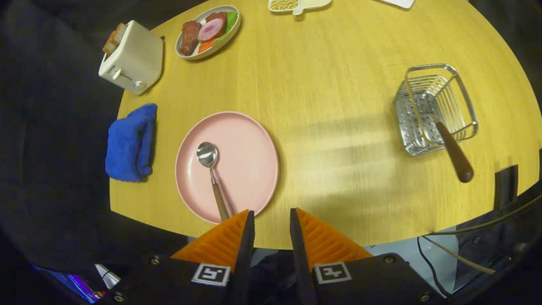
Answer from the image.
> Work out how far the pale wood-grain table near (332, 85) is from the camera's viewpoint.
Maybe 30.7 centimeters.
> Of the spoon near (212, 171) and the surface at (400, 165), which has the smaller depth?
The surface at (400, 165), I think.
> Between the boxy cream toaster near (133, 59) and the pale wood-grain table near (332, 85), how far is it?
That's roughly 47.5 centimeters.
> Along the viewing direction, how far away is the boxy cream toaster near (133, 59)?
38.5 centimeters from the camera.
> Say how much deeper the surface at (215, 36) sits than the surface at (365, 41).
Roughly 11.1 centimeters.
